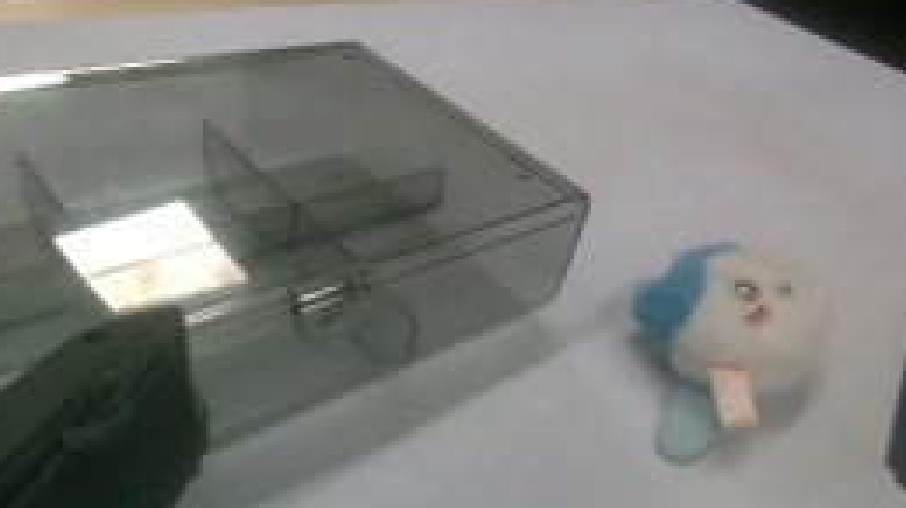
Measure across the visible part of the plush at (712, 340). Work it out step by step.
True size: about 4.7 cm
Endpoints: (653, 281), (767, 395)
Apparent size = sqrt((767 - 653)^2 + (395 - 281)^2) = 161 px
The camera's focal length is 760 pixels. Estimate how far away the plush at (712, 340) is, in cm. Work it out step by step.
Distance = focal length * true size / apparent size = 760 * 4.7 / 161 = 22.2 cm
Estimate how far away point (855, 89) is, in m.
0.536
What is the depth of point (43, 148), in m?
0.202
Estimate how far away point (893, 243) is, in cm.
35.1
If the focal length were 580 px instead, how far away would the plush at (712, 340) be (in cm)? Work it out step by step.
Distance = focal length * true size / apparent size = 580 * 4.7 / 161 = 16.9 cm
